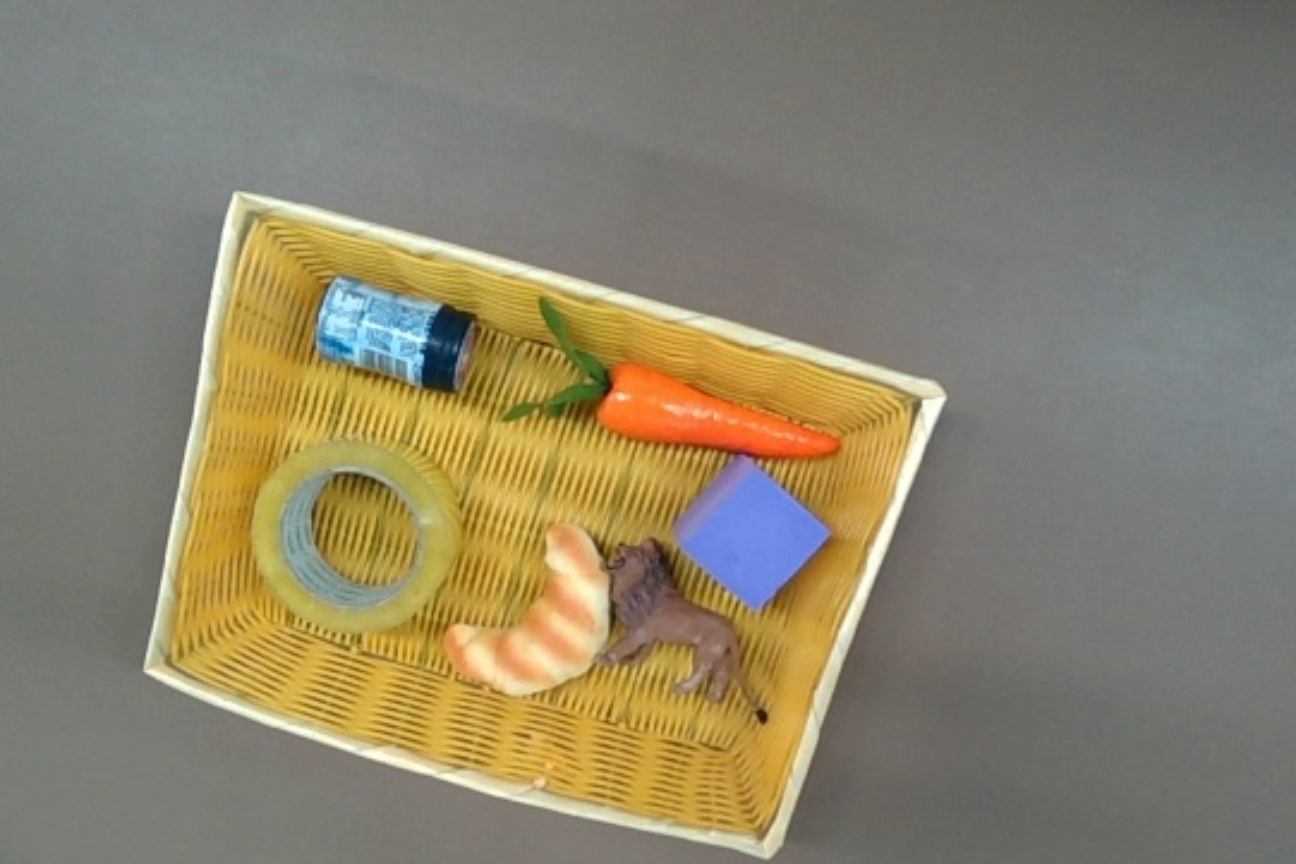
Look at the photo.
Question: Want the tape closer to the image centre? Push it from which side, right or left?
Answer: left

Question: The tape lands on which side, right or left, if the image is flipped side-to-side?
Answer: right

Question: If a label said the tape is shorter than the yellow basket @ (616, 747), would the label be inaccurate?
Answer: no

Question: Is the arm more likely to bump nearby things while moving the tape than while moving the yellow basket @ (616, 747)?
Answer: no

